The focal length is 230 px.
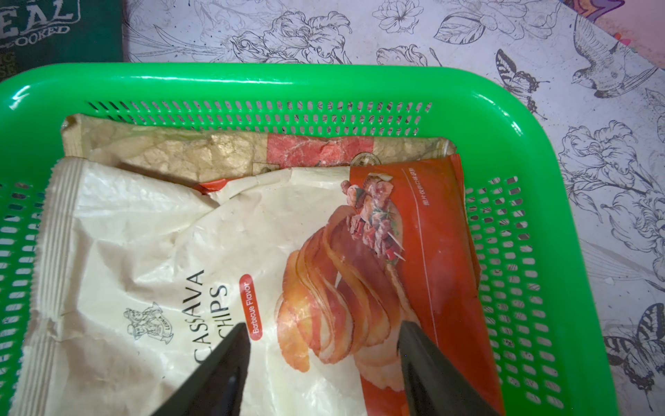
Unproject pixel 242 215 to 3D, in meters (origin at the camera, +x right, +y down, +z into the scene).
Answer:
(-0.060, 0.008, 0.167)

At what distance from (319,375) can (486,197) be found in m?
0.169

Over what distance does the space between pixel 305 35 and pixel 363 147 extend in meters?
0.181

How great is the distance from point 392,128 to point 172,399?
18.8 cm

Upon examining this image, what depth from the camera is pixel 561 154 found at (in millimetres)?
256

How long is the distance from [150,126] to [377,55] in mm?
246

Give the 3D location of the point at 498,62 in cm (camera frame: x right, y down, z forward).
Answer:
(20.8, -16.0, 28.2)

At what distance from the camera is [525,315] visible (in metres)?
0.152

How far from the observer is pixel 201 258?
158mm

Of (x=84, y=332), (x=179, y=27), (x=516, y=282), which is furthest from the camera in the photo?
(x=179, y=27)

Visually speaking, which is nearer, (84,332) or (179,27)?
(84,332)

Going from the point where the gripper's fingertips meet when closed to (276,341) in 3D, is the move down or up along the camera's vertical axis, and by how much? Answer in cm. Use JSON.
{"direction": "down", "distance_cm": 3.5}

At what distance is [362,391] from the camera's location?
0.140 m

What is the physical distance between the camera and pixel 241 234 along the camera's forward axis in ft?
0.536

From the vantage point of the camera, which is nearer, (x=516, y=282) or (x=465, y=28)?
(x=516, y=282)

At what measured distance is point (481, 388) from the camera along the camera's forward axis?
138 millimetres

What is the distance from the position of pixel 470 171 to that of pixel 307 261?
0.148 meters

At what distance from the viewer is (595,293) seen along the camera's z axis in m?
0.226

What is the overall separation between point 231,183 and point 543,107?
34.7 cm

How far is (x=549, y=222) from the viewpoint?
0.141m

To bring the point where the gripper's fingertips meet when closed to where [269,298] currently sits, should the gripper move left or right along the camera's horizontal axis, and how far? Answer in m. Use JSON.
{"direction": "left", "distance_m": 0.039}

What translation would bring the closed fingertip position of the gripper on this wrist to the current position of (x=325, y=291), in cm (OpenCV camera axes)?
(-0.1, 0.3, 5.7)

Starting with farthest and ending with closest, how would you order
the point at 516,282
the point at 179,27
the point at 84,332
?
the point at 179,27, the point at 516,282, the point at 84,332

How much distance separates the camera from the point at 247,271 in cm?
15.5

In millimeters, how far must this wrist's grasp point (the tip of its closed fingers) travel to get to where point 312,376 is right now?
73

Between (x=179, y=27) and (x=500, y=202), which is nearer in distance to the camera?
(x=500, y=202)

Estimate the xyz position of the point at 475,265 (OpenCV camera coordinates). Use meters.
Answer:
(0.107, 0.041, 0.168)
